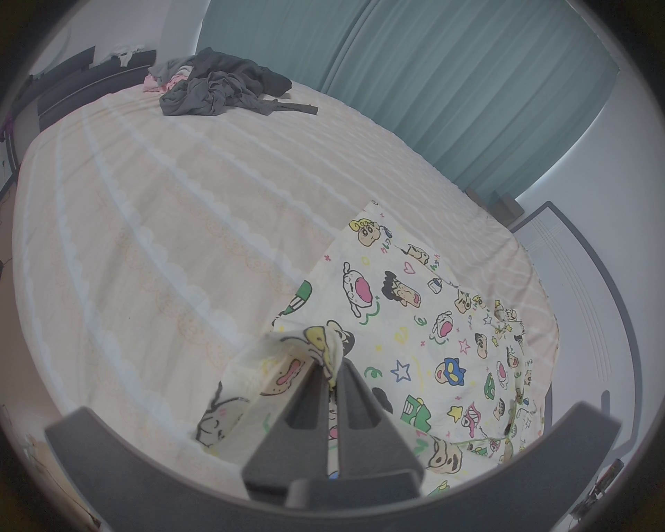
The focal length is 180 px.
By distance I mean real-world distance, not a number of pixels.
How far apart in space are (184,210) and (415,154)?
1.103m

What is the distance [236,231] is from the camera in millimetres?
162

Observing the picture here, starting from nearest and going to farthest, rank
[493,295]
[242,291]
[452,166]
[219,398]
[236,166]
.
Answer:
[219,398], [242,291], [236,166], [493,295], [452,166]

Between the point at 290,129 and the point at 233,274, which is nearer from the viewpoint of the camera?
the point at 233,274

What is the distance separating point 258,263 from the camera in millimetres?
157

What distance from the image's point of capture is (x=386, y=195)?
34.3cm

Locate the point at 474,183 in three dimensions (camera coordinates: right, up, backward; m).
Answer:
(1.194, 0.696, -1.175)

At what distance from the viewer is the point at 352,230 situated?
228mm

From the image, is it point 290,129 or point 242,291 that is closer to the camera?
point 242,291

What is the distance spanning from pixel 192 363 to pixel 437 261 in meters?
0.335

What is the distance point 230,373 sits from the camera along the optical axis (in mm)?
103

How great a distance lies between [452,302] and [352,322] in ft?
0.608

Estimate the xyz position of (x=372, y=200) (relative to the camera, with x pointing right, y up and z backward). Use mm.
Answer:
(66, 107, -276)

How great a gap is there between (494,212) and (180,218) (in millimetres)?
1755

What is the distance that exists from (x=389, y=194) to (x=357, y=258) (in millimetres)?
222

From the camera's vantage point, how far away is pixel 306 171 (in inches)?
10.44

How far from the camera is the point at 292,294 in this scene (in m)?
0.156

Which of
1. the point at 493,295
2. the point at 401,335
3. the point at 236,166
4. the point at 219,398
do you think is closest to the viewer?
the point at 219,398

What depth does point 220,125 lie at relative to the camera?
24.7 cm

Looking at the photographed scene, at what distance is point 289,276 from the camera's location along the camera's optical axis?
0.164 meters

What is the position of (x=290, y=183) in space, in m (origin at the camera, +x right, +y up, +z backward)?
(-0.058, 0.117, -0.235)

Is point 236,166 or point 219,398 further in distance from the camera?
point 236,166

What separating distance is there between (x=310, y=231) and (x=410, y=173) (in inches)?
21.00
